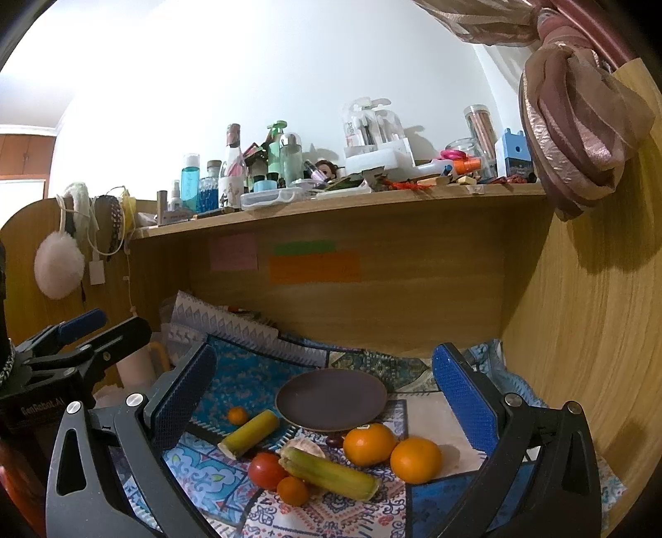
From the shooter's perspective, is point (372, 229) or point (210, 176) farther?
point (372, 229)

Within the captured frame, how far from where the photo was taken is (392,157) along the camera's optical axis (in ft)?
0.989

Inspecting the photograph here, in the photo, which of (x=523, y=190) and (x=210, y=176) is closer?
(x=523, y=190)

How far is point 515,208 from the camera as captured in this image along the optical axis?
353 mm

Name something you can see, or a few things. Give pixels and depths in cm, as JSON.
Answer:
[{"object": "dark brown plate", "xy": [331, 399], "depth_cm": 42.3}, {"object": "red tomato", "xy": [267, 471], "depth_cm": 22.0}]

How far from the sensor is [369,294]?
52.7cm

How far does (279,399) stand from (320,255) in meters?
0.303

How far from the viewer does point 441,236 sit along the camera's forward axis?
18.39 inches

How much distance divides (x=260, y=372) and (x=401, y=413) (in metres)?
0.294

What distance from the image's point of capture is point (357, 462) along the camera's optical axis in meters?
0.245

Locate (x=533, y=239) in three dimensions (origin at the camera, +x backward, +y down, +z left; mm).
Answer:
(-300, -55, -332)

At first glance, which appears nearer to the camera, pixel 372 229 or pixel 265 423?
pixel 265 423

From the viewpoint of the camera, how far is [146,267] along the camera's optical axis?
494 millimetres

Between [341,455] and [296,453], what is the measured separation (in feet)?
0.303

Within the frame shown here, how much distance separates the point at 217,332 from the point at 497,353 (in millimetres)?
567

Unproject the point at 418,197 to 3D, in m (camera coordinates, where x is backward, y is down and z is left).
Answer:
(-0.273, -0.089, -0.110)

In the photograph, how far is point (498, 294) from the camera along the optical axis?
0.446 metres

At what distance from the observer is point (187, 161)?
18.54 inches
